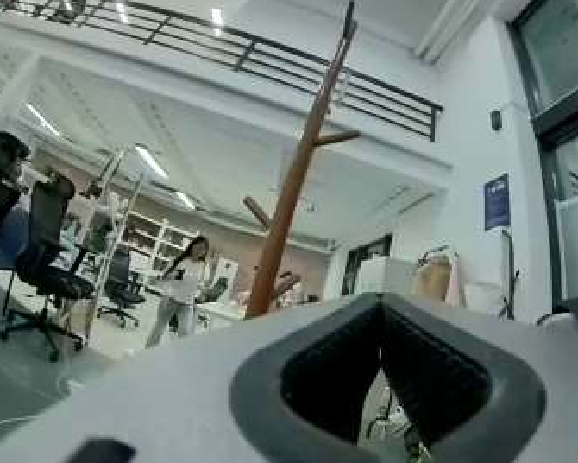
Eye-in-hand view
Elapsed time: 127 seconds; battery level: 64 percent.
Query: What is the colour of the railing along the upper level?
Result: The railing is black.
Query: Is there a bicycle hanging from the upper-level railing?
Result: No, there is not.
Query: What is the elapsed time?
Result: The elapsed time is 127 seconds.
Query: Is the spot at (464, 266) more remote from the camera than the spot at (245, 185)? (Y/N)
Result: N.
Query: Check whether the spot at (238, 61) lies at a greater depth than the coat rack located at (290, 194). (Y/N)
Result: Y.
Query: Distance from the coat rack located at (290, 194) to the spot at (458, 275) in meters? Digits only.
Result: 1.57
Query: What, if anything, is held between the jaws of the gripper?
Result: Nothing; the jaws are empty.
